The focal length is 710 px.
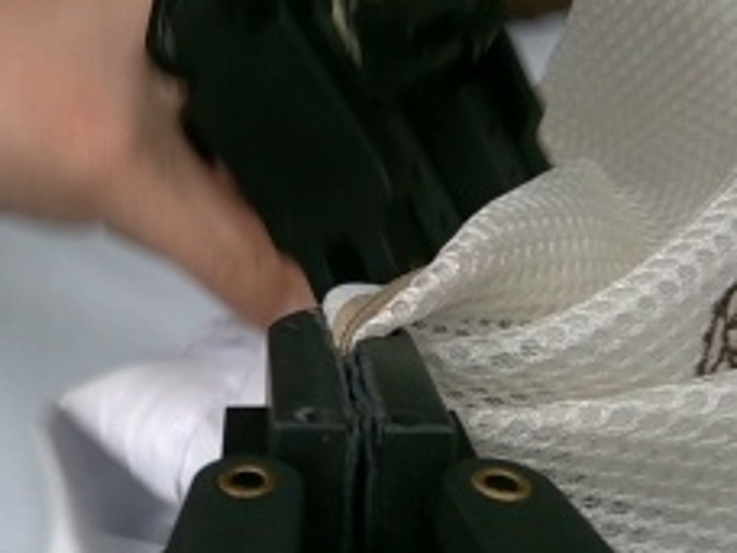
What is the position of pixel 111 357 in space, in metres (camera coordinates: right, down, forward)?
(-0.110, 0.035, 0.288)

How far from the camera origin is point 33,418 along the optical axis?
0.272 m

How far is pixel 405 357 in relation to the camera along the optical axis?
3.73 inches

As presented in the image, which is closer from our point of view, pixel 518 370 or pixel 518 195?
pixel 518 370

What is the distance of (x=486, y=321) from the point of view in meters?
0.127

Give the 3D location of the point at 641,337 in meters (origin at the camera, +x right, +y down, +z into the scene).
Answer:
(0.045, 0.010, 0.124)

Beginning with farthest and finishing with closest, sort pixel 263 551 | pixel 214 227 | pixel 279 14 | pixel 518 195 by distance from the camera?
pixel 214 227, pixel 518 195, pixel 279 14, pixel 263 551

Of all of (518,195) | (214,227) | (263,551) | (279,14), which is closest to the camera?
(263,551)

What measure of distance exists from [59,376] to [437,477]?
0.248 m

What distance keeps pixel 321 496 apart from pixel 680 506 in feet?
0.231

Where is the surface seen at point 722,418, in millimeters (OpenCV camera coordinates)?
(53, 22, 114)

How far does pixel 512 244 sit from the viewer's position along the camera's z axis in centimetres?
12.6

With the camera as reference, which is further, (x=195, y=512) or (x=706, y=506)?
(x=706, y=506)

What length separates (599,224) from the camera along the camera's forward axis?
150 mm

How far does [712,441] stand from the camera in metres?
0.115

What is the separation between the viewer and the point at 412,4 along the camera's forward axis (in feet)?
0.411

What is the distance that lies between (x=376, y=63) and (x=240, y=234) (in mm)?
54

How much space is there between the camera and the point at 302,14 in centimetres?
12.0

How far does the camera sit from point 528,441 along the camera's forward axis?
115mm

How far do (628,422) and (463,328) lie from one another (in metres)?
0.029

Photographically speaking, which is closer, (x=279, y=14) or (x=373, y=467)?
(x=373, y=467)

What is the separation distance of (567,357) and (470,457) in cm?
4.2
